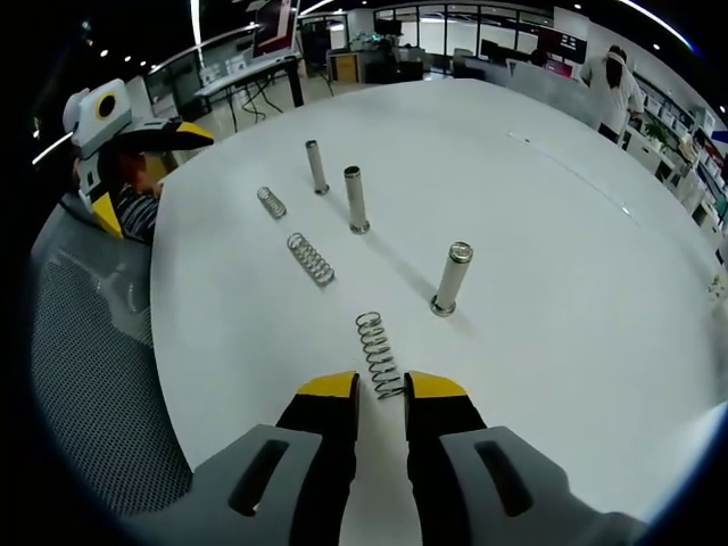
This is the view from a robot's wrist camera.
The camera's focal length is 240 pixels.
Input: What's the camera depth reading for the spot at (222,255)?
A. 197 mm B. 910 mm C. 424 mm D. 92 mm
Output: A.
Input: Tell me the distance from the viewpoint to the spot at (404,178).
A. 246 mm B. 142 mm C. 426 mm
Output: A.
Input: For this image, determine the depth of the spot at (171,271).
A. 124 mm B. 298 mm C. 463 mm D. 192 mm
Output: D.
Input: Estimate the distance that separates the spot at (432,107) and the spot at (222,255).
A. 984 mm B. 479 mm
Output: B.
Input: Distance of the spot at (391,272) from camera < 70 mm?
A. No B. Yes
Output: A.
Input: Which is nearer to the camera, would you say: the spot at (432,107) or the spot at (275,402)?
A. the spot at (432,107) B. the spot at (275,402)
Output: B.
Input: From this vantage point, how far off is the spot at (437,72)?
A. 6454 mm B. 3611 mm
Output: B.
